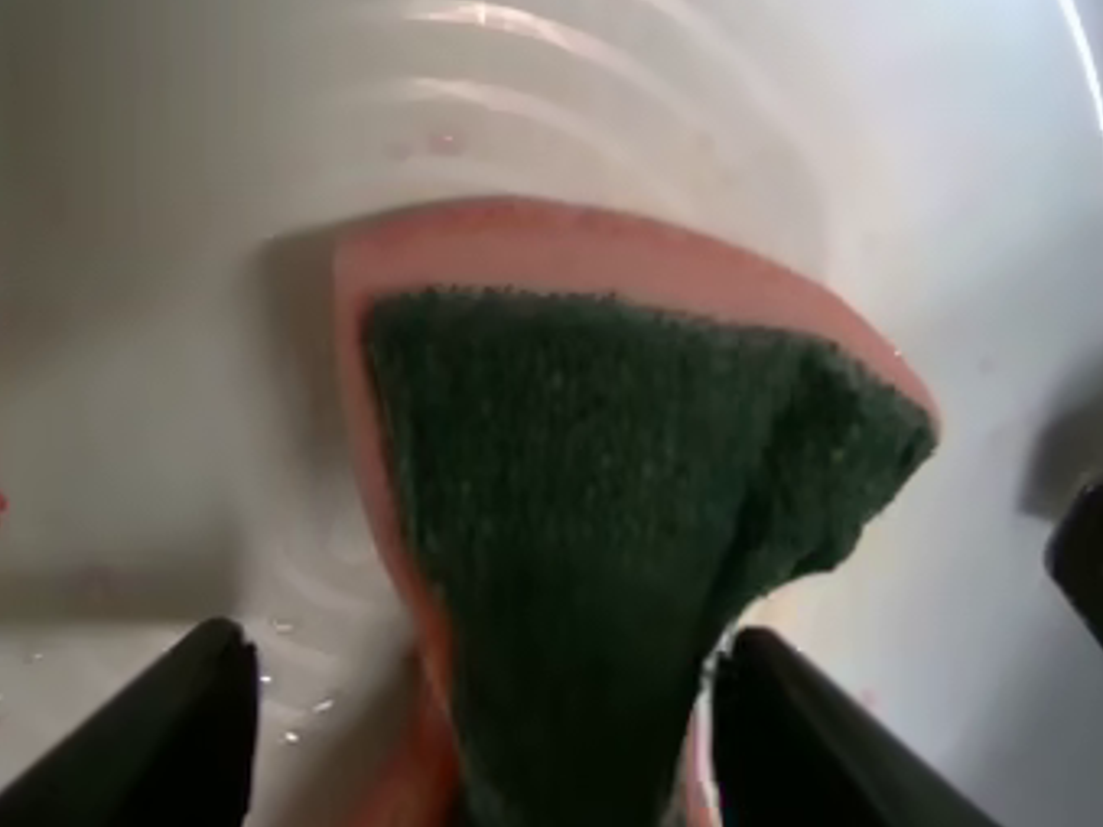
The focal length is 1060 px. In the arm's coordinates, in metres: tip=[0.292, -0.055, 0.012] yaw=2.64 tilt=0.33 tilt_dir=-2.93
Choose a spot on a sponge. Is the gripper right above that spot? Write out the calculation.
Sponge: pixel (639, 418)
Going straight down, the gripper lands at: (477, 677)
Gap right in the image ≈ 0.010 m
Gap up in the image ≈ 0.027 m
Image right, in the arm's axes = (cos(yaw), sin(yaw)) = (cos(2.64), sin(2.64)) = (-0.877, 0.481)
Image up, in the arm's axes = (-sin(yaw), cos(yaw)) = (-0.481, -0.877)
Move = gap right × image right + gap up × image up = 0.010 × (-0.877, 0.481) + 0.027 × (-0.481, -0.877) = (-0.022, -0.019) m
New position = tip + move = (0.292, -0.055) + (-0.022, -0.019) = (0.270, -0.074) m
Distance to move = √((-0.022)² + (-0.019)²) = 0.029 m
Lined up (within 0.02 m)? 0.029 ≥ 0.02, so no
